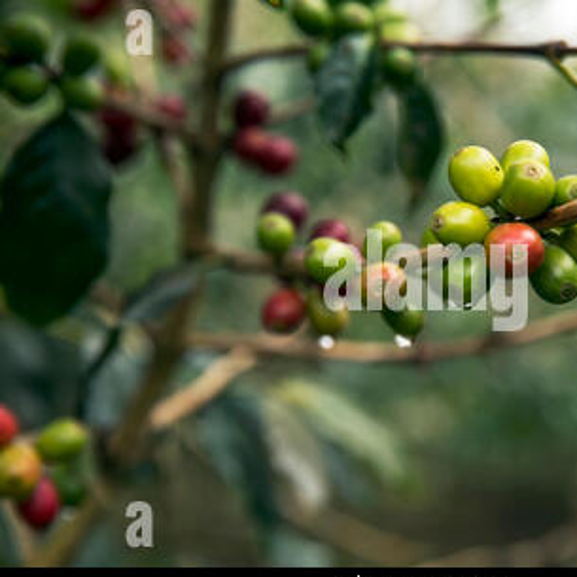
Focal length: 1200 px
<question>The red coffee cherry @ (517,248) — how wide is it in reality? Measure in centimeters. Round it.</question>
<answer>1cm</answer>
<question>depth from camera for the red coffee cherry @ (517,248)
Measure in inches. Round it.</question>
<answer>9in</answer>
